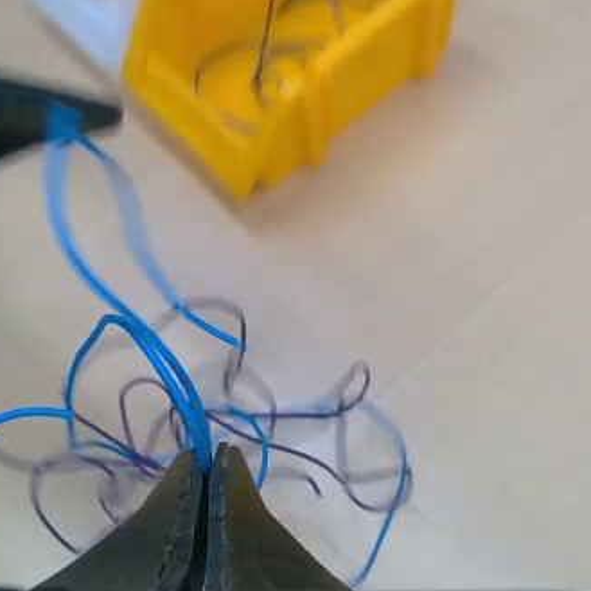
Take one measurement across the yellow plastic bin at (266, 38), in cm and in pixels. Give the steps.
Actual size ≈ 18.0 cm
Opposite edges: (124, 66), (435, 66)
Apparent size = 435 - 124 = 311 px
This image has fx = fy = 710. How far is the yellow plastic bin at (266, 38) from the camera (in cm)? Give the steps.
Distance = focal length * actual size / apparent size = 710 * 18.0 / 311 = 41.1 cm
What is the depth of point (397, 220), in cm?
39.4
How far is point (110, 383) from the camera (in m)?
0.39
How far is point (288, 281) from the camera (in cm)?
39.3
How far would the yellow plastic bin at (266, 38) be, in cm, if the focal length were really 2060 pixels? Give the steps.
Distance = focal length * actual size / apparent size = 2060 * 18.0 / 311 = 119.2 cm
